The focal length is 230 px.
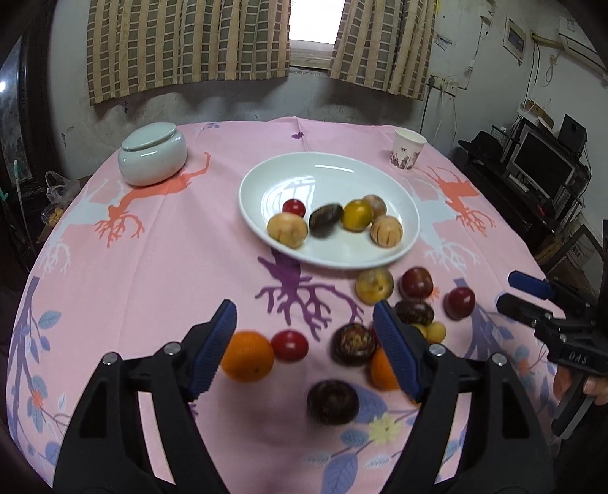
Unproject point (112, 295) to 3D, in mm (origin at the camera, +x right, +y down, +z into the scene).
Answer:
(-217, 62, 193)

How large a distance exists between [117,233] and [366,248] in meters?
0.345

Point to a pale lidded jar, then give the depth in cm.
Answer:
[151,153], 30.4 cm

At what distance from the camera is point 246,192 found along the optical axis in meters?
0.306

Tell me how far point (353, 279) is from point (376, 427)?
0.161 metres

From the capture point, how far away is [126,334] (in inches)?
6.71

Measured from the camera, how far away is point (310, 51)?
765 millimetres

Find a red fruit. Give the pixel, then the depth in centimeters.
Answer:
(289, 345), 18.0 centimeters

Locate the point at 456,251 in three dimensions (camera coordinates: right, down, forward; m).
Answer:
(0.238, 0.017, 0.308)

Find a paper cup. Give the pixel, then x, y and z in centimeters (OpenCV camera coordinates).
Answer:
(407, 150), at (21.0, -18.2, 41.3)

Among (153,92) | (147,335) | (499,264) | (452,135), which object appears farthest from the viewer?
(452,135)

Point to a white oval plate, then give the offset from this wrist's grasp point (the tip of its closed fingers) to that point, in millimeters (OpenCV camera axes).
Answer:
(326, 162), offset (40, -175, 267)

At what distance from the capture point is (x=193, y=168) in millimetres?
380

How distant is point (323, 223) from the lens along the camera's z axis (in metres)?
0.275

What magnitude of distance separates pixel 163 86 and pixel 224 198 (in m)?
0.871

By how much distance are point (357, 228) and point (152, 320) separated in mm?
261

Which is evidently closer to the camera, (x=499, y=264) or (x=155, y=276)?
(x=155, y=276)

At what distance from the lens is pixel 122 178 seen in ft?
1.140

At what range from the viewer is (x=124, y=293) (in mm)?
200

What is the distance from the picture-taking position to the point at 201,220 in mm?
288

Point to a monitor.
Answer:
(539, 163)

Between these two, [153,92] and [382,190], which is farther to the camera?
[153,92]
